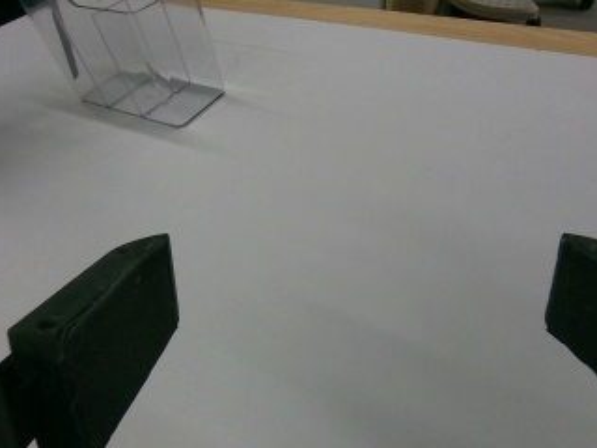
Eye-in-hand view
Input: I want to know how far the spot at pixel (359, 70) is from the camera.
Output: 0.342 m.
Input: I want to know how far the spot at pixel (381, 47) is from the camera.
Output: 0.365 m.
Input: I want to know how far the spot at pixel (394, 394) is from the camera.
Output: 0.160 m.
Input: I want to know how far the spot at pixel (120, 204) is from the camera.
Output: 0.264 m.
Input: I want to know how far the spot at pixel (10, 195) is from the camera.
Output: 0.286 m.
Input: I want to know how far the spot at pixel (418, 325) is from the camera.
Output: 0.178 m.
